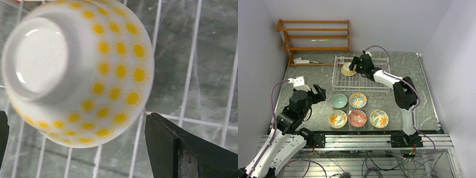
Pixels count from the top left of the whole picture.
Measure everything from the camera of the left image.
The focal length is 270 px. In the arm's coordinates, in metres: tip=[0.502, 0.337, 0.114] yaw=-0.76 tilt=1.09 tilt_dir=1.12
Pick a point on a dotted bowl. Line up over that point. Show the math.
Dotted bowl: at (88, 70)
Going straight down, the gripper lands at: (100, 116)
Offset right in the image ≈ 0.001 m
Offset up in the image ≈ 0.027 m
Image right, in the arm's axes = (cos(yaw), sin(yaw)) = (cos(-0.76), sin(-0.76)) = (0.725, -0.689)
Image up, in the arm's axes = (-sin(yaw), cos(yaw)) = (0.689, 0.725)
Move = offset right × image right + offset up × image up = 0.001 × (0.725, -0.689) + 0.027 × (0.689, 0.725) = (0.019, 0.019) m
Target = tip + move = (0.502, 0.337) + (0.019, 0.019) = (0.521, 0.356) m
Length of the move = √(0.019² + 0.019²) = 0.027 m
Lined up before moving (within 0.02 m)? 0.027 ≥ 0.02, so no
